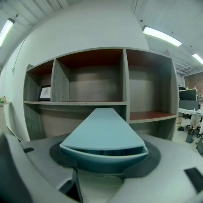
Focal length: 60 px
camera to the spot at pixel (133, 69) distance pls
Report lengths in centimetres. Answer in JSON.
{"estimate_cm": 31.5}
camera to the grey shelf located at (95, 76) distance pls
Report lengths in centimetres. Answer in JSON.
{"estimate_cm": 34.5}
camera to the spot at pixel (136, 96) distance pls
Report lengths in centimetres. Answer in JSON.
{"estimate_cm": 32.1}
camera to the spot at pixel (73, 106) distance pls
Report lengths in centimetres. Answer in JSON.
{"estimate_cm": 36.0}
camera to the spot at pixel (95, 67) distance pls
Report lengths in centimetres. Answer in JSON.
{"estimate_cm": 34.1}
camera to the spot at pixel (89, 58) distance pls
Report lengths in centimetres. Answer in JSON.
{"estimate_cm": 26.6}
